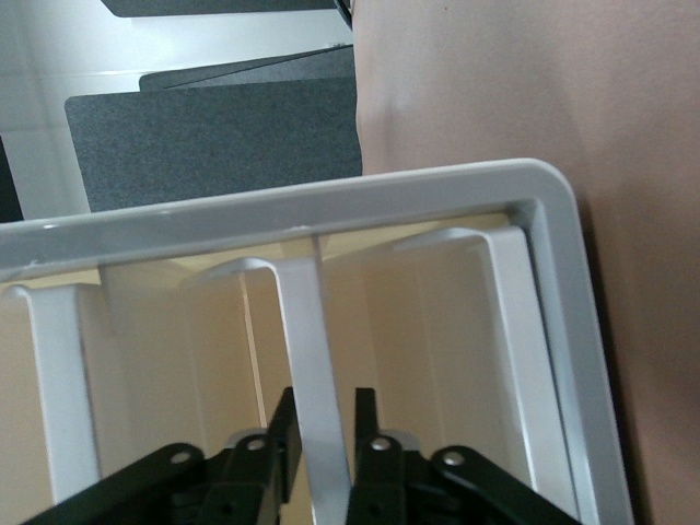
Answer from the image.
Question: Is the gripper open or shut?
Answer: Open

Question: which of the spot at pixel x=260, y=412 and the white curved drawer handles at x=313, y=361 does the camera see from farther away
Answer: The spot at pixel x=260, y=412

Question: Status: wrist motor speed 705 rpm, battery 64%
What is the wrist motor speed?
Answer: 705 rpm

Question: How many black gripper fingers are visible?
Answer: Two

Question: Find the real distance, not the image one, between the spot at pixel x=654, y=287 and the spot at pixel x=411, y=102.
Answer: 8.6 inches

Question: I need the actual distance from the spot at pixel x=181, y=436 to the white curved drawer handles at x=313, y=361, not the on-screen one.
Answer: 3.6 inches

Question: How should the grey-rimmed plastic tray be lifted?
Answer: By its rim, kept level

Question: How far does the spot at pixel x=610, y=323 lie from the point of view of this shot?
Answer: 5.0 inches

